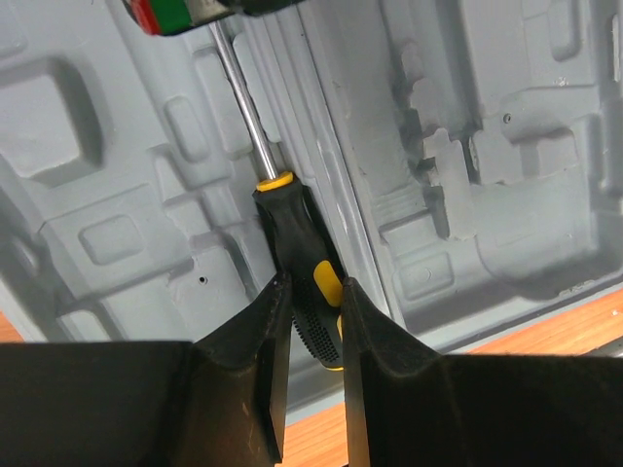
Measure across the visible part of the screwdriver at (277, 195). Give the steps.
Actual size ~ 1.8 cm
Edges: (255, 203), (304, 187)
Apparent size = sqrt((304 - 255)**2 + (203 - 187)**2) = 52 px
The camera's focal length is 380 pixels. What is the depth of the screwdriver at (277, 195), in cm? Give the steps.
Distance from the camera = focal length * actual size / apparent size = 380 * 1.8 / 52 = 13.2 cm
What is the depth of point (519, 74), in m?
0.148
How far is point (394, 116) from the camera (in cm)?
14.2
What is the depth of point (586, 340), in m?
0.204
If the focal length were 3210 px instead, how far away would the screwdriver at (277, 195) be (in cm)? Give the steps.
Distance from the camera = focal length * actual size / apparent size = 3210 * 1.8 / 52 = 111.1 cm
